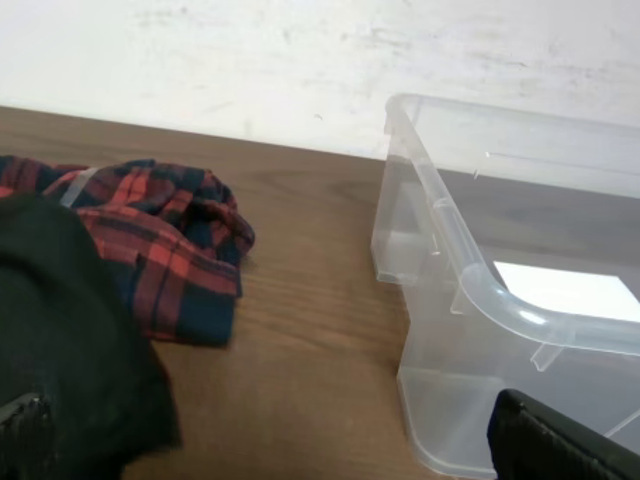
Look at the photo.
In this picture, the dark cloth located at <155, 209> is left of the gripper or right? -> left
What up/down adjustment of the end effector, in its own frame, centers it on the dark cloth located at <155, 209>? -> 45 millimetres down
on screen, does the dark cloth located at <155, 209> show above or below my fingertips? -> above
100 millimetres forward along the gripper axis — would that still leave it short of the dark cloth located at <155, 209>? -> yep
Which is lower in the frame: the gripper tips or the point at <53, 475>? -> the point at <53, 475>
